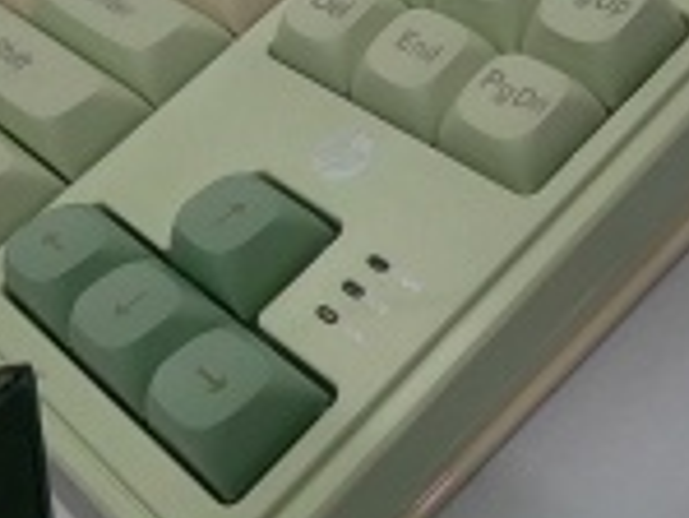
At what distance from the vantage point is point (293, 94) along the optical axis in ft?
0.533

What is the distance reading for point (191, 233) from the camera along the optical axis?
0.142 m

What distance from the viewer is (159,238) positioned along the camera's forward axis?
153 millimetres

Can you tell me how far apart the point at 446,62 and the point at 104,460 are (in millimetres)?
73

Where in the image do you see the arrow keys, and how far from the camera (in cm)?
[178,316], 13.4 cm

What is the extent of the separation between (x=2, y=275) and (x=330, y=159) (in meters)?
0.053

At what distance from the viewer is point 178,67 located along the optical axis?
0.561 ft

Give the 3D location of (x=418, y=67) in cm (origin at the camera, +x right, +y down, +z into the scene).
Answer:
(1.1, -2.8, 14.9)

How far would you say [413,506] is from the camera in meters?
0.134

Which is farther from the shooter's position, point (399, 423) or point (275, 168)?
point (275, 168)

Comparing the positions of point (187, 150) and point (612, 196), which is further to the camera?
point (187, 150)

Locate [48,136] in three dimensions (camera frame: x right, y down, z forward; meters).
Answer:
(-0.046, -0.019, 0.167)

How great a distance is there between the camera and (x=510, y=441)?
143 millimetres

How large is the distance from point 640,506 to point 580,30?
6.7 centimetres

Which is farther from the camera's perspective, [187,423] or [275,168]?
[275,168]

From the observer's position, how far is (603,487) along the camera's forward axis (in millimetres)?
135

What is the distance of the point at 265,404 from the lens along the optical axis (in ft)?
0.407

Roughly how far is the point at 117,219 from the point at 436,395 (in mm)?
60
